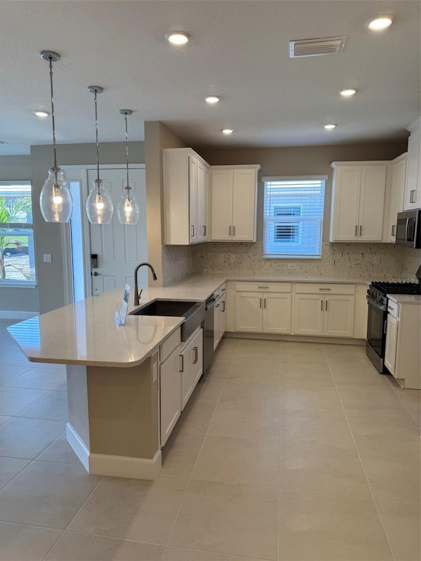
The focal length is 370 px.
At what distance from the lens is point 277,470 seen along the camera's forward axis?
2410mm

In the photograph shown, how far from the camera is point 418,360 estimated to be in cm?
361

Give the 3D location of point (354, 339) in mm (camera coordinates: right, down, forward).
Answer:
(1953, 805, 5008)

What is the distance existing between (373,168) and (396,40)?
109 inches

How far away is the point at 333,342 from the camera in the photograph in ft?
16.6

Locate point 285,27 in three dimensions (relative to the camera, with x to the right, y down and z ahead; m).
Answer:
(0.42, -1.41, 2.06)

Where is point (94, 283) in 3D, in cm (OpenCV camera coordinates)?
(-169, 5, 537)

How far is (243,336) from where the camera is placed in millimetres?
5281

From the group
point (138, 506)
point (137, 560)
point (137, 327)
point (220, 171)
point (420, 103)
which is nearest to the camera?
point (137, 560)

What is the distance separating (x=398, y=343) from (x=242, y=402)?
1.66m

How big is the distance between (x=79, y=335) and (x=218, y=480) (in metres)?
1.26

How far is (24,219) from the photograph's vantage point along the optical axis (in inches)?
242

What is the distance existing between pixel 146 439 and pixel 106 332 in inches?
28.4

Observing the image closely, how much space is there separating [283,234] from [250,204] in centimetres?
74

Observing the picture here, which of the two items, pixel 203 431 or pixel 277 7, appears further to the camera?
pixel 203 431

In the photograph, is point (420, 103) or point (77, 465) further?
point (420, 103)

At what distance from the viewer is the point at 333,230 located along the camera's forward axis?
16.4 ft

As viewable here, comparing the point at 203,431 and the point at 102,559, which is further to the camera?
the point at 203,431

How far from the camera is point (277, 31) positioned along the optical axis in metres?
2.09

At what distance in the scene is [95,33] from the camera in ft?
6.97

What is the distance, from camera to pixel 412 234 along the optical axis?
3.80 m

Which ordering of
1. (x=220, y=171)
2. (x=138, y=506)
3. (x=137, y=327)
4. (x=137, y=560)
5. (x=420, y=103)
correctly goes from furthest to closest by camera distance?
(x=220, y=171) → (x=420, y=103) → (x=137, y=327) → (x=138, y=506) → (x=137, y=560)

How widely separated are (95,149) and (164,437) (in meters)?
4.16
